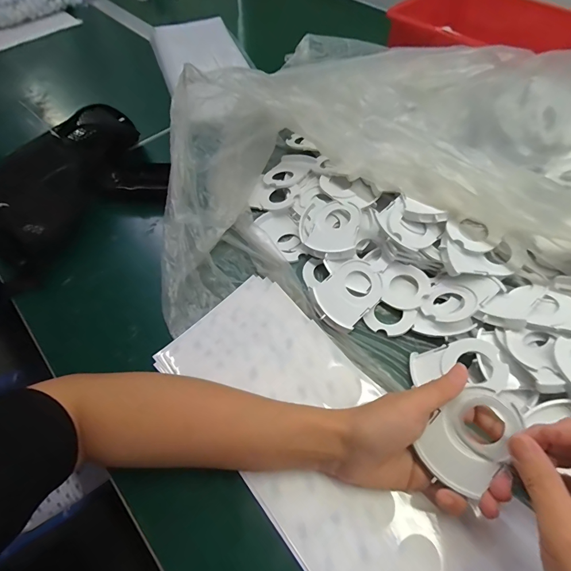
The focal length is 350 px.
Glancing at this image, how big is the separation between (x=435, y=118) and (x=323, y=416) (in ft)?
1.238

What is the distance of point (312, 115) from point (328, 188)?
88 mm

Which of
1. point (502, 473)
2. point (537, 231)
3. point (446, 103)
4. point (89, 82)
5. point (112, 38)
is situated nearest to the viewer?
point (502, 473)

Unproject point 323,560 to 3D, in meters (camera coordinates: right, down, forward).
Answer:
(0.028, 0.205, 0.261)

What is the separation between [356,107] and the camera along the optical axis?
1.402 ft

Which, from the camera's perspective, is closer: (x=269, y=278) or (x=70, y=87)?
(x=269, y=278)

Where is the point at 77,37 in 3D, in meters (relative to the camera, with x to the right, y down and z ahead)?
(-0.500, -0.597, 0.844)

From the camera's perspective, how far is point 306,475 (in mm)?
296

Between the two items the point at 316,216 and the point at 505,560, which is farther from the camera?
the point at 316,216

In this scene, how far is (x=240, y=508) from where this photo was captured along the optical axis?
287 mm

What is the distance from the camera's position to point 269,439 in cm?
27.1

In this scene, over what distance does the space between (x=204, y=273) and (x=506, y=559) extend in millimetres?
362

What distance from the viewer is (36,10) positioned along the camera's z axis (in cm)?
78.3

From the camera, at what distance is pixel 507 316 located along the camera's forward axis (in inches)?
12.79

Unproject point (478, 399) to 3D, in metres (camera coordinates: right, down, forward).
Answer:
(0.142, 0.084, 0.258)

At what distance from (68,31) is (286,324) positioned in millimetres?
908

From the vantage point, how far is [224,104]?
0.425 m

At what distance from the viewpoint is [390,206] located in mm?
389

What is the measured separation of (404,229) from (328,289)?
10.3 centimetres

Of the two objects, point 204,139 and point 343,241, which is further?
point 204,139

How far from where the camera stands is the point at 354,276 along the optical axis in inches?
15.01

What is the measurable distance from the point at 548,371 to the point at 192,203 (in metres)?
0.387

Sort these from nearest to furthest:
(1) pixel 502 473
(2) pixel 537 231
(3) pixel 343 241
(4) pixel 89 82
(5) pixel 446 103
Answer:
(1) pixel 502 473
(2) pixel 537 231
(3) pixel 343 241
(5) pixel 446 103
(4) pixel 89 82
